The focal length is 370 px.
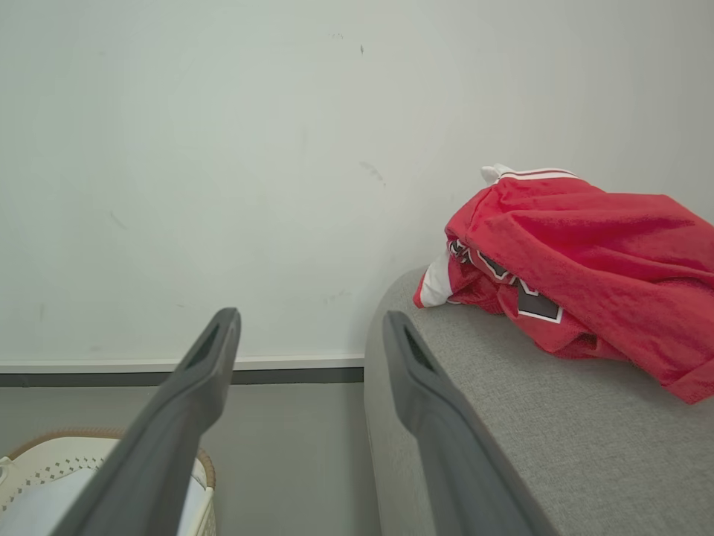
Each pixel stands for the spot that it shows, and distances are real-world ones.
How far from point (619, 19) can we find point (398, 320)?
63.9cm

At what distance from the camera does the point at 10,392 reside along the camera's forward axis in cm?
66.4

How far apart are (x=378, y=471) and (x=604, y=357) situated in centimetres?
26.7

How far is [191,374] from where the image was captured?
78mm

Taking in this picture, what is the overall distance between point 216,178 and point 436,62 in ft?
1.167

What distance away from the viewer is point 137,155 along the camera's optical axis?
529 mm

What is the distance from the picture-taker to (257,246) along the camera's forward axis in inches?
24.05

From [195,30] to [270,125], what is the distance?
0.150 metres

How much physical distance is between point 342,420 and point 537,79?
0.629 meters

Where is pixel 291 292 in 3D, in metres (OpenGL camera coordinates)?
(-0.122, -0.045, -0.656)

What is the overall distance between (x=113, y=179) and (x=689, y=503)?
717 mm

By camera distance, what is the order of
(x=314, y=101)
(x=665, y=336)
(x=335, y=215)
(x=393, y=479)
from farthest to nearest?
(x=335, y=215) → (x=314, y=101) → (x=393, y=479) → (x=665, y=336)

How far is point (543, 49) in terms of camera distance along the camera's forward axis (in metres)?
0.529

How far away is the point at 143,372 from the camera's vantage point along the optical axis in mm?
692

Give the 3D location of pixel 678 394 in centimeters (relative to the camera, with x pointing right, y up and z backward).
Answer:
(20.4, -8.0, -23.8)

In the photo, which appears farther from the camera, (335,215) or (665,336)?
(335,215)

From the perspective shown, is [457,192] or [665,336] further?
[457,192]

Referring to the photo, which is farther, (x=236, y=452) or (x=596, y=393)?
(x=236, y=452)

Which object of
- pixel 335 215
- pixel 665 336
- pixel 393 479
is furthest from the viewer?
pixel 335 215

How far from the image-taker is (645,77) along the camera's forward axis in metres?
0.555

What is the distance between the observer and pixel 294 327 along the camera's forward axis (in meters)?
0.688

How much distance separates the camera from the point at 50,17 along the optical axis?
1.458ft

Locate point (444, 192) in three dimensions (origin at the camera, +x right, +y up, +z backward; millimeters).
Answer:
(135, 119, -602)
